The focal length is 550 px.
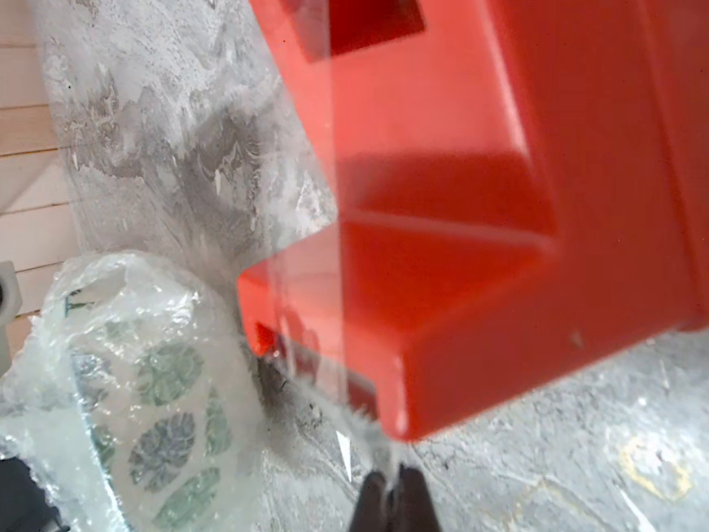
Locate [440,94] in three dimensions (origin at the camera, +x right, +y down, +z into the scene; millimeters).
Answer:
(12, -23, 74)

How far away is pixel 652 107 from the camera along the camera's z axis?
7.1cm

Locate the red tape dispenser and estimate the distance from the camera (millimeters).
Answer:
(536, 89), 64 millimeters

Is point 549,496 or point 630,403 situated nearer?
point 630,403

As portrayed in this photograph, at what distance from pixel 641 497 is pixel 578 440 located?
0.016 meters

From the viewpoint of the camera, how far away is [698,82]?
2.95 inches

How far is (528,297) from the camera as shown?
72 mm

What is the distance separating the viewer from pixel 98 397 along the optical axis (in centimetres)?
20.6

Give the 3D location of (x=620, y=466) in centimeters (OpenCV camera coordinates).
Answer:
(5.9, 4.1, 12.3)

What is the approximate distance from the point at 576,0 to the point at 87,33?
46.2 centimetres

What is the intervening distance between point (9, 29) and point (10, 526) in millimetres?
612

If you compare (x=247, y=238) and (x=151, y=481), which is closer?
(x=151, y=481)

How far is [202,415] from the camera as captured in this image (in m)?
0.226

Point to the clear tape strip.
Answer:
[333,215]

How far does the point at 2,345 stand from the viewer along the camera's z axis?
327mm

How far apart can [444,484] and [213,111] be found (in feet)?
0.608

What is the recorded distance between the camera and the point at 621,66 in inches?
2.66

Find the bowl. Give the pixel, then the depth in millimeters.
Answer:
(155, 411), 216 millimeters

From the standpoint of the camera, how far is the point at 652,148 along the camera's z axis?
7.3cm

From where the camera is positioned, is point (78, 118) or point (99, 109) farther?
point (78, 118)
